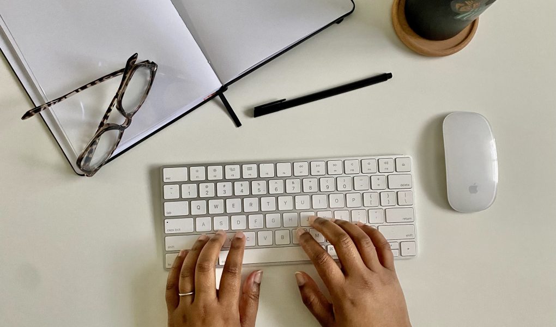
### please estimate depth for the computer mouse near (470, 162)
22.0 in.

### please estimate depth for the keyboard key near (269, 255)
22.1 in.

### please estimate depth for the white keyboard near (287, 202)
22.0 in.

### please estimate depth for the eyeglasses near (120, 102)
20.8 in.

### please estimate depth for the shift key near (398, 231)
22.3 in.

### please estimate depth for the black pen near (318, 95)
22.5 in.

